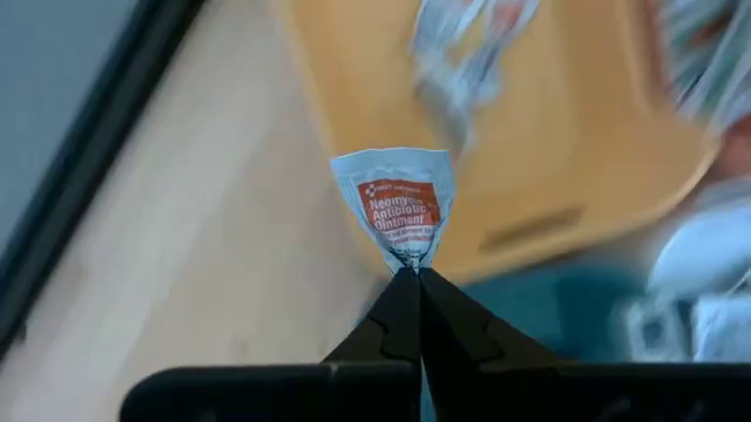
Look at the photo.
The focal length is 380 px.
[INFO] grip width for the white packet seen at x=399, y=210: 3 centimeters.
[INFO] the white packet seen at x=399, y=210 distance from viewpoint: 11 centimeters.
